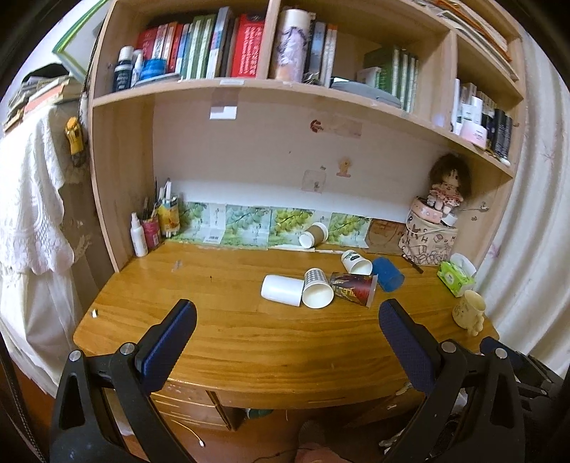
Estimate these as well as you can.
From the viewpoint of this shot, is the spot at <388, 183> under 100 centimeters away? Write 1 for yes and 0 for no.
1
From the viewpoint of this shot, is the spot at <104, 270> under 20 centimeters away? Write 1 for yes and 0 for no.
0
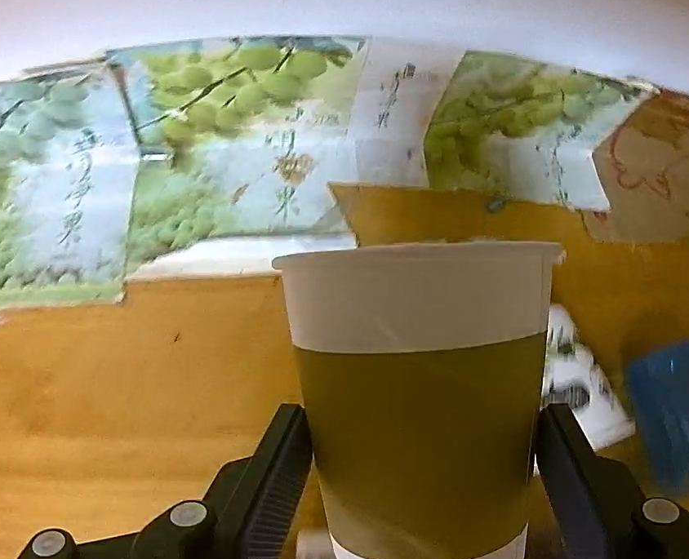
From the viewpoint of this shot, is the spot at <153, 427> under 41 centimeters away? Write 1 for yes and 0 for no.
1
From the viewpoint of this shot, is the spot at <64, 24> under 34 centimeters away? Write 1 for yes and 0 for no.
1
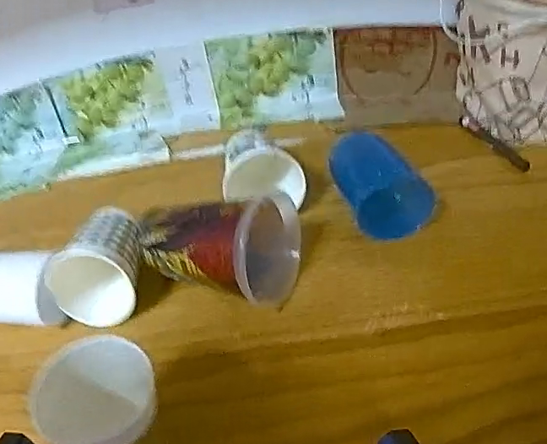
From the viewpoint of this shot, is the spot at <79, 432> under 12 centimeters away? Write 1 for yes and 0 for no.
0
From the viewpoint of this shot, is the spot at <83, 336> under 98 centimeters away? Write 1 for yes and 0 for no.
1
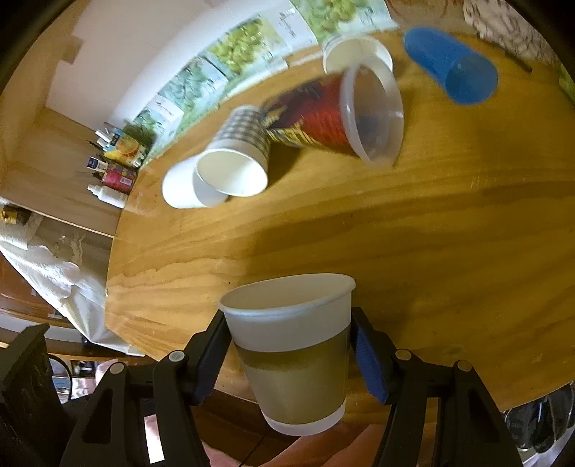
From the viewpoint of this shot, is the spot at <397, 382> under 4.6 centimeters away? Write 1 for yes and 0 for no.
0
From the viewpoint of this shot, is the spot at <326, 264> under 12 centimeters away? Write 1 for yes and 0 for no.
0
